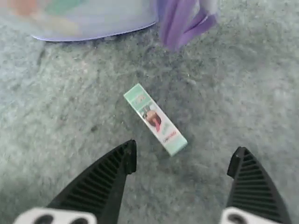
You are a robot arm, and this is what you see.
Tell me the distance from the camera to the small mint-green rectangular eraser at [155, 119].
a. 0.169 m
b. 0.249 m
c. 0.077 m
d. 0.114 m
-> a
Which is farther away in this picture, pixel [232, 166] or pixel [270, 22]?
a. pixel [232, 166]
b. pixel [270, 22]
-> b
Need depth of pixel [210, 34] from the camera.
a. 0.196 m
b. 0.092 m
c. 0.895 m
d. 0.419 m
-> a
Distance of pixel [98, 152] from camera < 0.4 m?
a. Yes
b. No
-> a
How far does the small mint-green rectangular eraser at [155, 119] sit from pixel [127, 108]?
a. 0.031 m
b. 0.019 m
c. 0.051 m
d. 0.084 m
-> a
